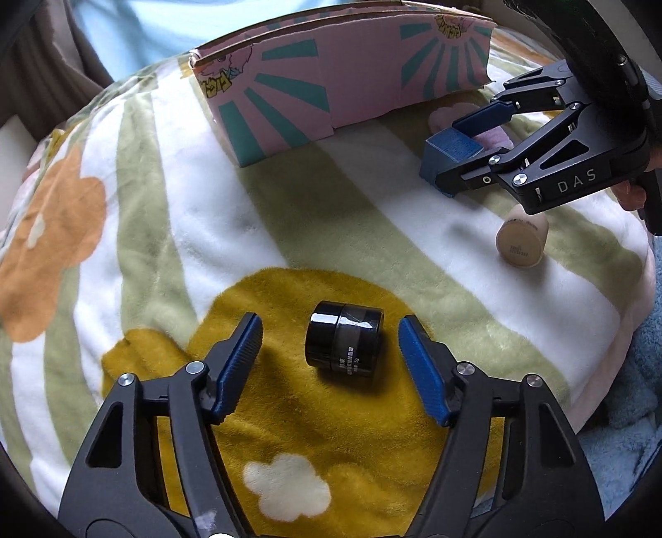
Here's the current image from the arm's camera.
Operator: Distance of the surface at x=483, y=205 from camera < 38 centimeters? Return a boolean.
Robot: true
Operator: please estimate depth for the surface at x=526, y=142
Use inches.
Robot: The depth is 3.7 inches.
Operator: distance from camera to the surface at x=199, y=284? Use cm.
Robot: About 15.1 centimeters from the camera.
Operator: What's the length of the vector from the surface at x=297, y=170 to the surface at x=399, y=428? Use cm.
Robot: Straight line: 18.4 centimeters.
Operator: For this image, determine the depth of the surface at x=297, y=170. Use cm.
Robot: The depth is 19.1 centimeters.
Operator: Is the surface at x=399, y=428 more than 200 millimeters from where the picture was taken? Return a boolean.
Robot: false
